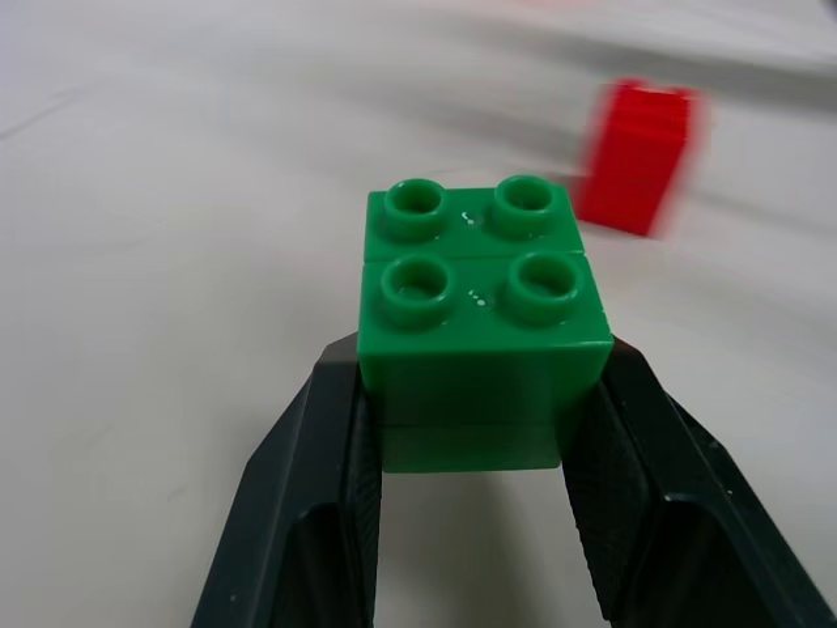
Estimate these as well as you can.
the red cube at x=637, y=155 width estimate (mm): 30
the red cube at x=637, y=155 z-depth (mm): 166
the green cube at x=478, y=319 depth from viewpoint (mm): 70
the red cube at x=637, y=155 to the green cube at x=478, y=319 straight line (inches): 5
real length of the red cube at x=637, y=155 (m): 0.05
